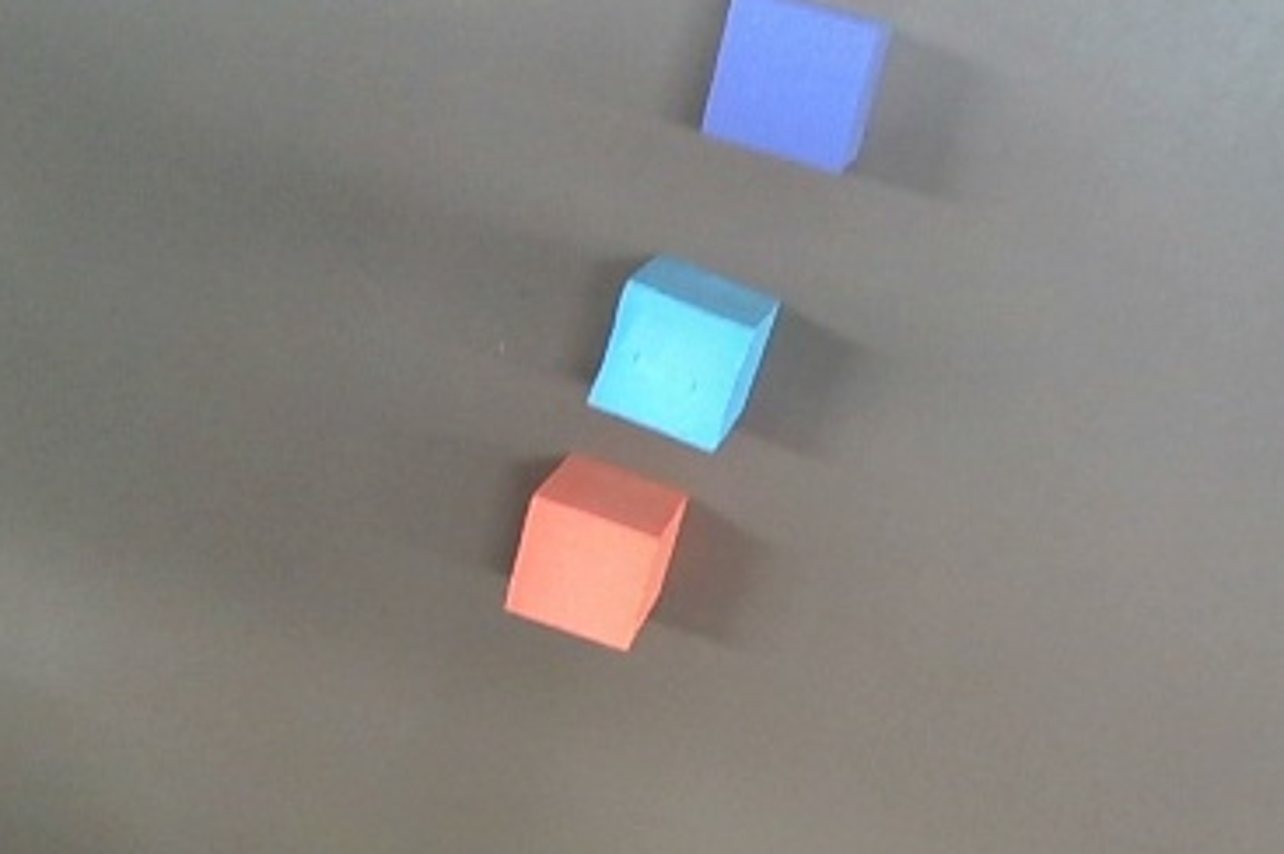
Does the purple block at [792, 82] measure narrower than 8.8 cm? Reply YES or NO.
YES

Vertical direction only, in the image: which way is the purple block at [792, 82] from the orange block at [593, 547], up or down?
Up

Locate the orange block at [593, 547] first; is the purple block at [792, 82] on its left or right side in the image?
Right

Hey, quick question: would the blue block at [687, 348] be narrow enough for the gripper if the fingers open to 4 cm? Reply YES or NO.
NO

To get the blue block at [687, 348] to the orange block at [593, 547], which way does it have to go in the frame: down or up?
Down

